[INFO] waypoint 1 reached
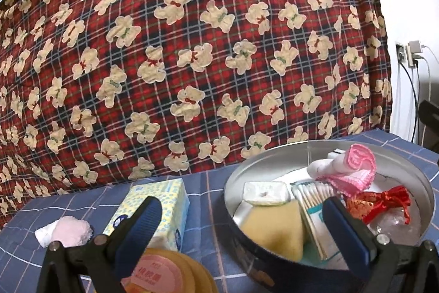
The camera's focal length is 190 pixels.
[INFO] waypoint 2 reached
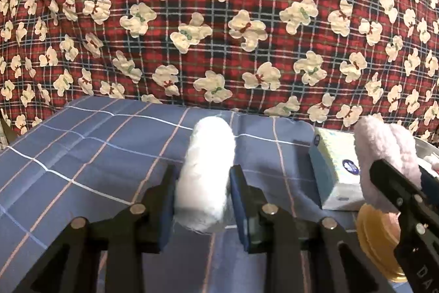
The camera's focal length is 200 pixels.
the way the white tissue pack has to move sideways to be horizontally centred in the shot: left.
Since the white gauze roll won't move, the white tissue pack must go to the left in the image to meet it.
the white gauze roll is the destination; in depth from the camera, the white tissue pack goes closer
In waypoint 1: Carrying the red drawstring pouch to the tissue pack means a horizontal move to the left in the frame.
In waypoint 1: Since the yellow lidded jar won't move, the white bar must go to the left in the image to meet it.
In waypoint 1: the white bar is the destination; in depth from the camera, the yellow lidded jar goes farther
